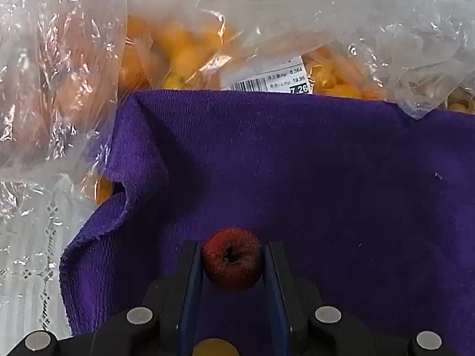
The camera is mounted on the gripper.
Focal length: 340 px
distance from camera to the small red fruit? Give it in cm. 11.2 cm
How long would a straight line from the small red fruit seen at [232, 254] to the purple towel seen at [402, 214] be? Give it in cm. 13.7 cm
For a two-finger grasp, how wide is the small red fruit? Give it in cm. 2.0 cm
